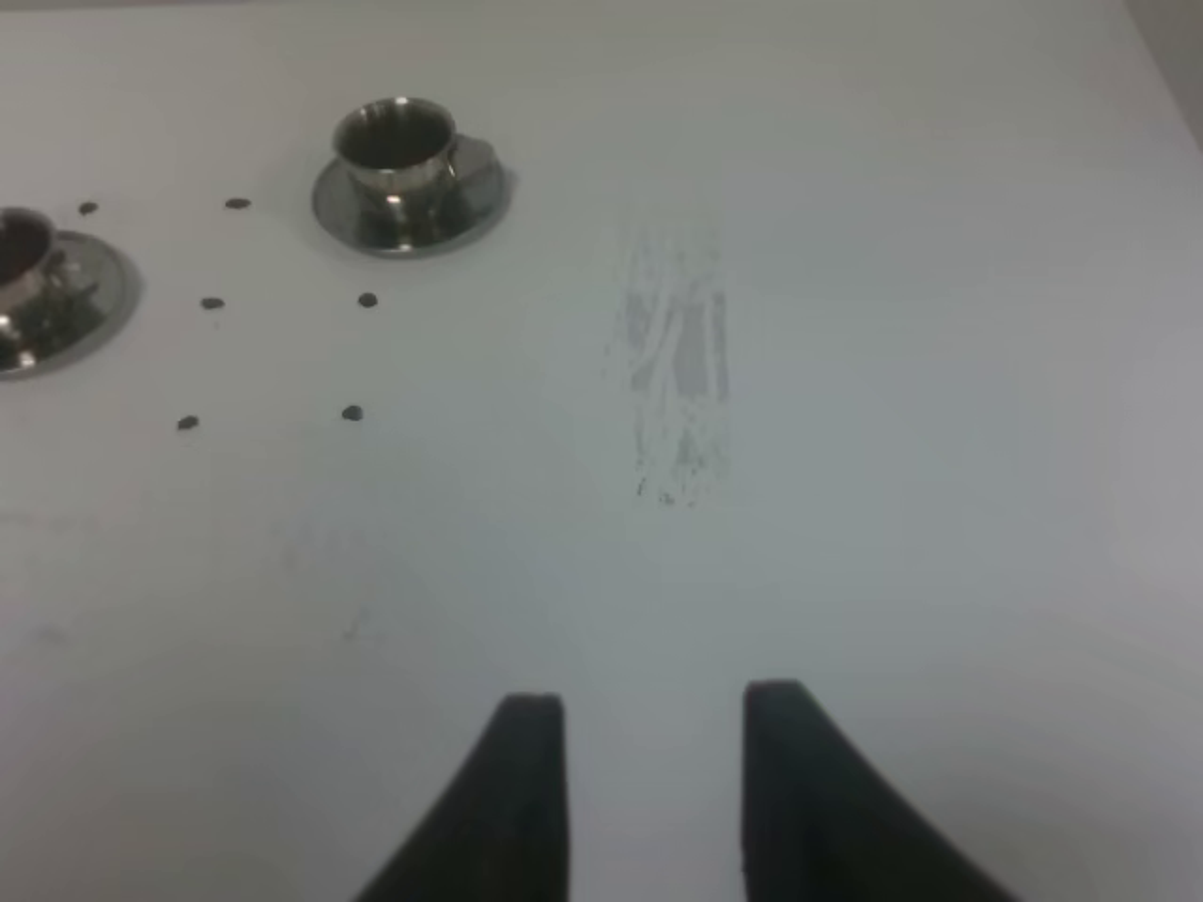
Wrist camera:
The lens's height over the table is 34.6 centimetres.
